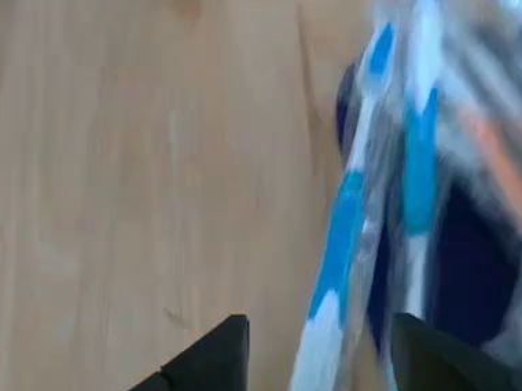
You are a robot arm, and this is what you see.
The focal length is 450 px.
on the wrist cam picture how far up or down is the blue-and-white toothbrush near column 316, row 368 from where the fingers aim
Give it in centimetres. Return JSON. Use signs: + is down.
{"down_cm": 3.2}
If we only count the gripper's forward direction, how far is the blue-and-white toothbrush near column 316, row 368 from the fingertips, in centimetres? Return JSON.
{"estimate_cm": 2.9}
